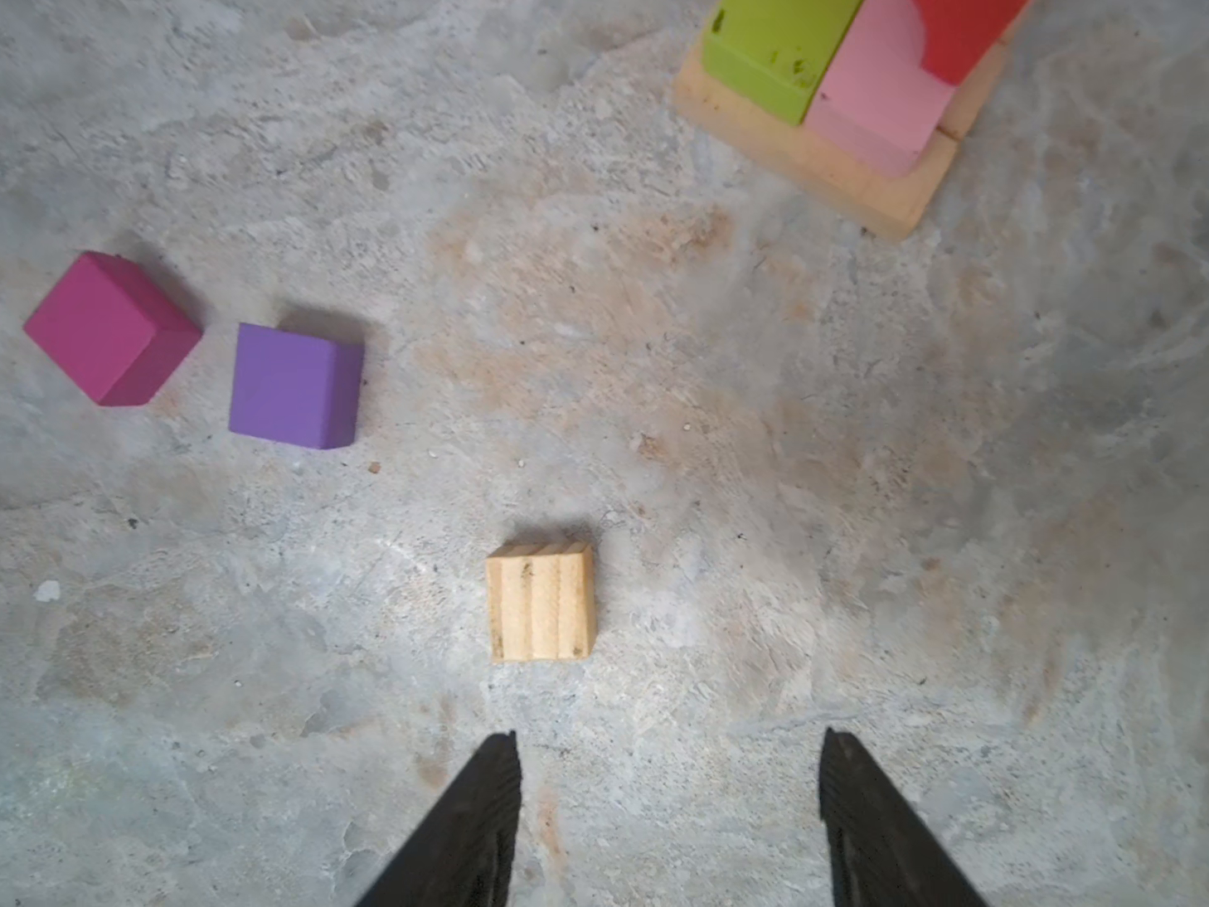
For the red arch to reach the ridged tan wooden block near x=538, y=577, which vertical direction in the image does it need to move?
down

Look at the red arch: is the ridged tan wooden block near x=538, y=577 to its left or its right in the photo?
left

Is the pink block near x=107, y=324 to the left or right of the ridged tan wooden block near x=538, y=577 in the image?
left

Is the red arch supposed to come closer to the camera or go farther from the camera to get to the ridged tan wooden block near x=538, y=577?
farther

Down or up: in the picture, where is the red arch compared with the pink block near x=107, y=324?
up

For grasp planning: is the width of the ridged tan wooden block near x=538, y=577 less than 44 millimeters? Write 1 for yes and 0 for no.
1

